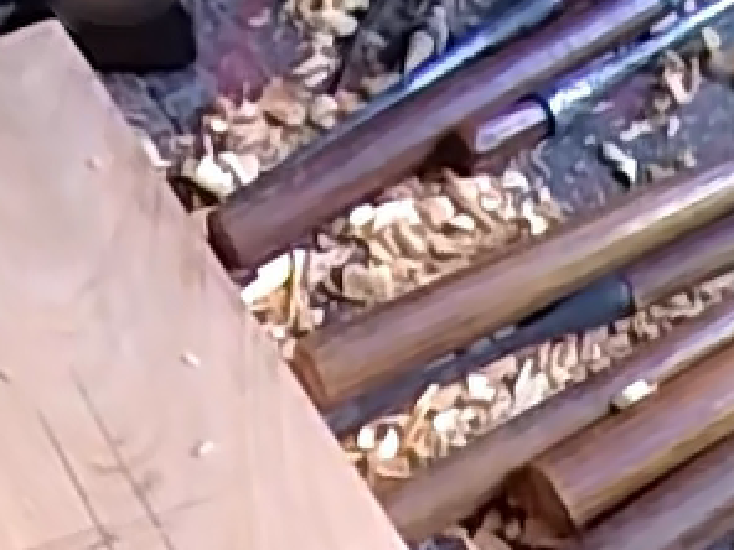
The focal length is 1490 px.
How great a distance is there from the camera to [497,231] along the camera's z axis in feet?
1.38

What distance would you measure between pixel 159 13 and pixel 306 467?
20.2cm

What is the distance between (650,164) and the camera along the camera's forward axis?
0.43 metres

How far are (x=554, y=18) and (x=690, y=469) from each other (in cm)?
16.8

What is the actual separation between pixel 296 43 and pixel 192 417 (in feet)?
0.64

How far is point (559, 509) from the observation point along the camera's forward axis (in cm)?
35.0

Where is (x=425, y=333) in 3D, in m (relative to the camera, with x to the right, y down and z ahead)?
(0.015, 0.015, 0.372)

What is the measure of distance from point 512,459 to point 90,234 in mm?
112

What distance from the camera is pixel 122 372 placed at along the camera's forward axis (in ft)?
1.06

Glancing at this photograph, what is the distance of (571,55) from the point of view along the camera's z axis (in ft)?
1.46

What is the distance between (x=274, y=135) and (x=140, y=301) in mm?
127

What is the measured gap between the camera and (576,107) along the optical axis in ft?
1.44

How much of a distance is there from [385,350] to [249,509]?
7.7 centimetres

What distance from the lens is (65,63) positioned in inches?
15.22

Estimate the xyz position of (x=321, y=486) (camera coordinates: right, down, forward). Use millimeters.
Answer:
(-9, 43, 303)

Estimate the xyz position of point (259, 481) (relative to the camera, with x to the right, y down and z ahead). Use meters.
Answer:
(-0.022, 0.043, 0.307)

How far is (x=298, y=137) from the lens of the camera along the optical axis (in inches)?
17.70

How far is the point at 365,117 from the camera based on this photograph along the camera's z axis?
441mm
